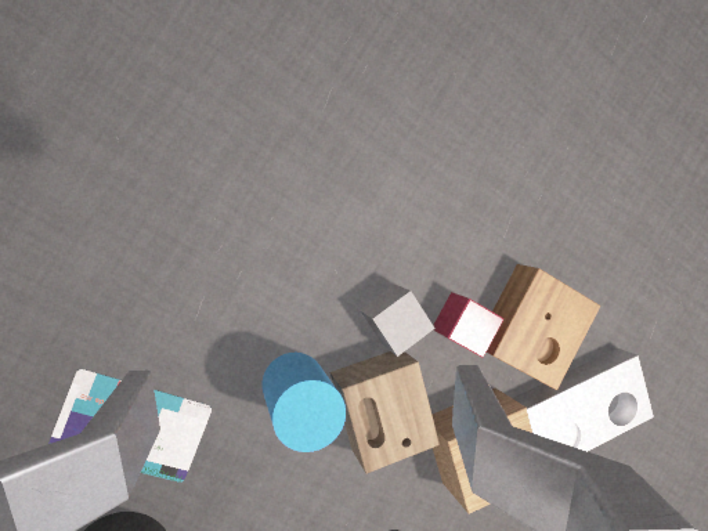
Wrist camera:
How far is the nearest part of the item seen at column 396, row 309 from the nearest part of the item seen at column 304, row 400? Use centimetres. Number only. 4.4
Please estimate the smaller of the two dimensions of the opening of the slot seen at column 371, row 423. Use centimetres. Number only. 1.2
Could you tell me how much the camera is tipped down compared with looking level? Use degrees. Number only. 74
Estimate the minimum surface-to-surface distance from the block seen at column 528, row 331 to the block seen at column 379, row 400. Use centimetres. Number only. 5.5
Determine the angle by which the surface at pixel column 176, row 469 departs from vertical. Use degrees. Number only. 90
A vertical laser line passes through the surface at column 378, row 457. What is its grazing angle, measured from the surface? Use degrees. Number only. 90
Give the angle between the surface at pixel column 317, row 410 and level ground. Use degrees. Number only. 0
